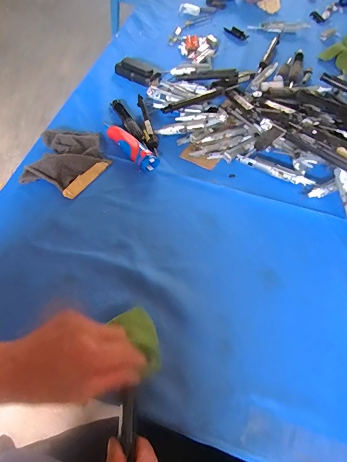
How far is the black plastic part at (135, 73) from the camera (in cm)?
72.3
